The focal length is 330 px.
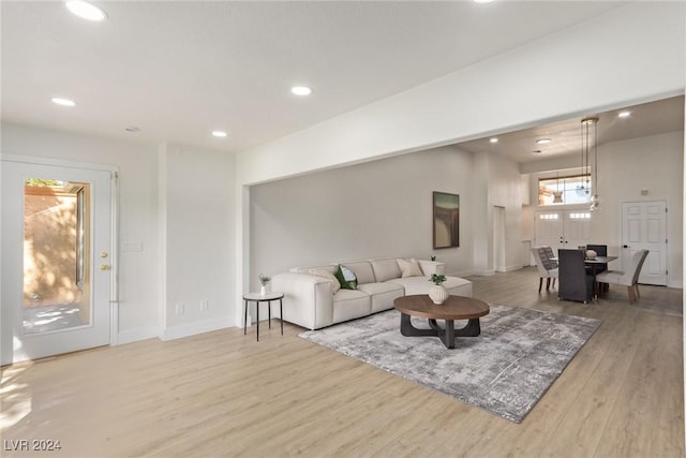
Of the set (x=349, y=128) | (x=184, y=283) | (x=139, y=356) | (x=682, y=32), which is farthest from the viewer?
(x=184, y=283)

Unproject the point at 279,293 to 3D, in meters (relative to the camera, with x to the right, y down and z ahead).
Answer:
(-0.88, 0.88, 4.59)

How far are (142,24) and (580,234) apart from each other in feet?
39.3

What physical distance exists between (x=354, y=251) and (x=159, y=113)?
12.9 ft

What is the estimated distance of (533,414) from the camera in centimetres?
248

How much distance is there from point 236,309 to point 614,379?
14.4 feet

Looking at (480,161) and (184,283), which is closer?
(184,283)

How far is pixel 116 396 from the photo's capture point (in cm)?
282

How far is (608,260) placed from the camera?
6.26 meters

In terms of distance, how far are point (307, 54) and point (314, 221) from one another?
3.63 m

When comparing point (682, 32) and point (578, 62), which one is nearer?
point (682, 32)

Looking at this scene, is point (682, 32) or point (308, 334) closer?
point (682, 32)

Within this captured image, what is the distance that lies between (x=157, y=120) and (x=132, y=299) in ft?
7.58

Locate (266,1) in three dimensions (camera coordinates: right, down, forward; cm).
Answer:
(-37, -110, 162)

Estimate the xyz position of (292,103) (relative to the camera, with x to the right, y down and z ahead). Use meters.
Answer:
(-0.44, -1.09, 2.92)

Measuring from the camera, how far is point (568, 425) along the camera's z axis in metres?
2.35

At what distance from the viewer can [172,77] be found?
2406 millimetres

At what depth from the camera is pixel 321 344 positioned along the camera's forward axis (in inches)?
155

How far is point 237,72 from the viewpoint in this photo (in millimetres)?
2340

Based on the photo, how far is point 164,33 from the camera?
6.14 ft

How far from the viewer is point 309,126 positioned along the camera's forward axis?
11.5 feet

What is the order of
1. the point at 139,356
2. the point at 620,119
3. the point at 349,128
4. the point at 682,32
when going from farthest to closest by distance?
the point at 620,119 → the point at 139,356 → the point at 349,128 → the point at 682,32

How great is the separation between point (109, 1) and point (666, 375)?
4.93 m
